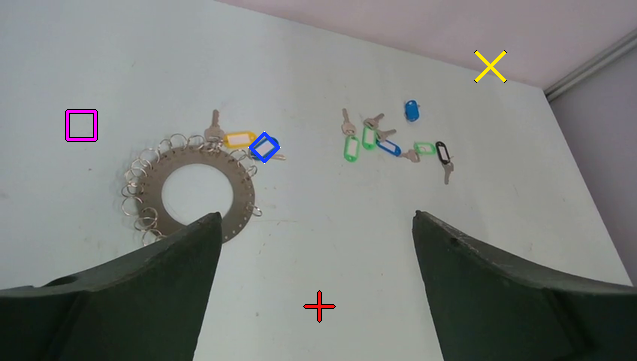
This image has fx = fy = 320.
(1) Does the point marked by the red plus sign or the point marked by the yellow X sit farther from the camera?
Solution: the point marked by the yellow X
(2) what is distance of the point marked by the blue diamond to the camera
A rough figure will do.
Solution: 18 inches
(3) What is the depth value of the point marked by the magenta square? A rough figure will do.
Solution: 15 inches
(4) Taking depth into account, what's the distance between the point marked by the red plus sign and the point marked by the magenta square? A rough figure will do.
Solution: 14 inches
